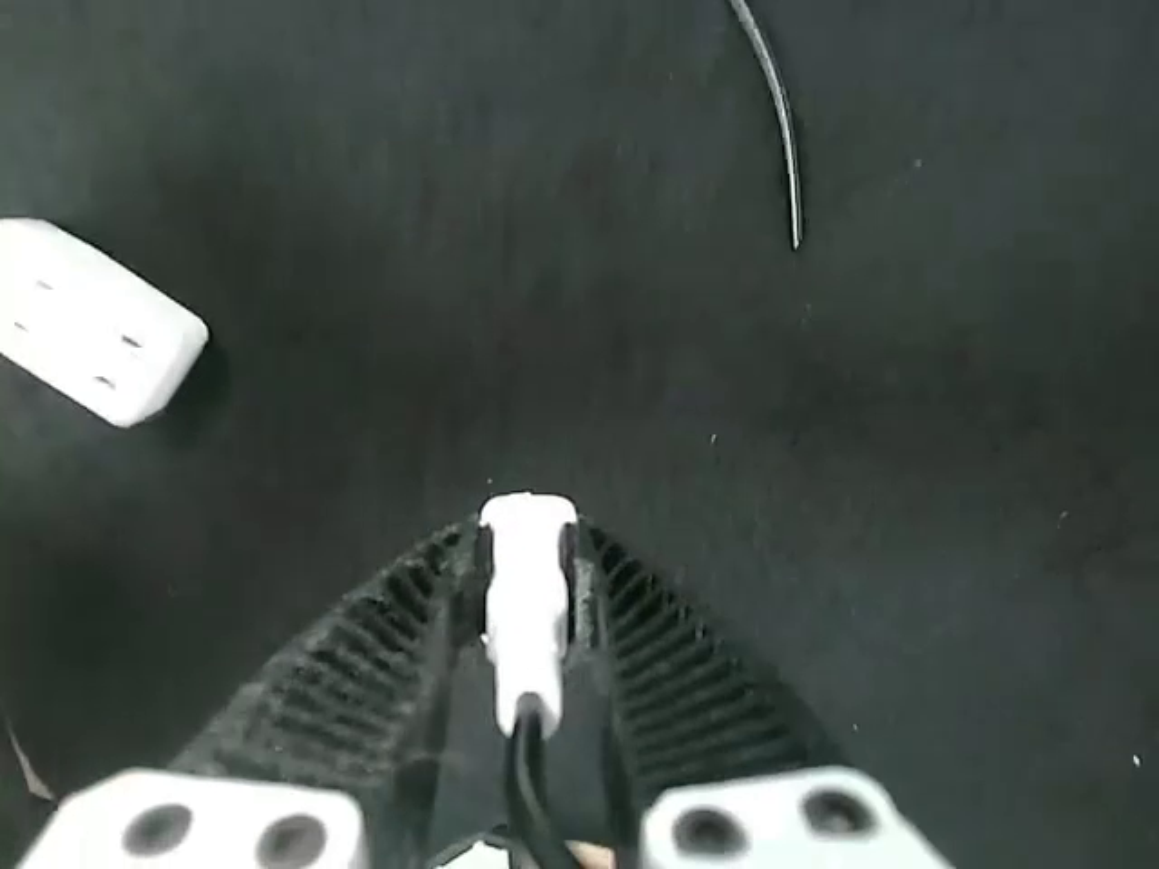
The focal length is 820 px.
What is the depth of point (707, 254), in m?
0.20
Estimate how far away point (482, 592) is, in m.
0.12
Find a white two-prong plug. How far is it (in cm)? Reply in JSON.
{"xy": [527, 605], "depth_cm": 12.1}
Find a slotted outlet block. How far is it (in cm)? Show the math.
Location: (93, 344)
Edges: (41, 381), (116, 261)
Span in the image = √((116 − 41)² + (381 − 261)²) = 142 px
Real span ≈ 3.4 cm
Depth = focal length × real span / span in the image = 820 × 3.4 / 142 = 19.6 cm
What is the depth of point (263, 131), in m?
0.20
